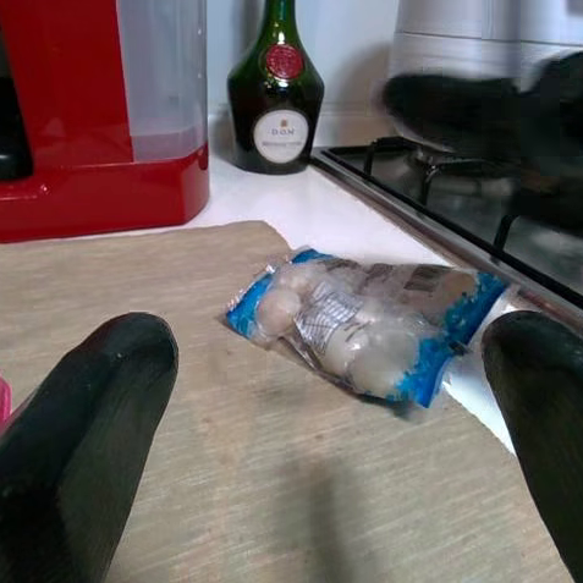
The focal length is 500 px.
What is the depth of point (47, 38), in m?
0.299
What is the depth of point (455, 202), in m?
0.448
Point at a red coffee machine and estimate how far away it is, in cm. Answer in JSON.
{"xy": [108, 72], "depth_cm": 31.9}
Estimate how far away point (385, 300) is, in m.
0.260
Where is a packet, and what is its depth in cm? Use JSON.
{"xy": [379, 326], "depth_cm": 23.9}
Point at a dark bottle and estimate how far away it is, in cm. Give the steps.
Pixel: (276, 86)
Edges: (227, 87), (323, 87)
Apparent size = 323 - 227 = 96 px
Real size ≈ 9.7 cm
Depth = focal length · real size / apparent size = 500 · 9.7 / 96 = 50.5 cm
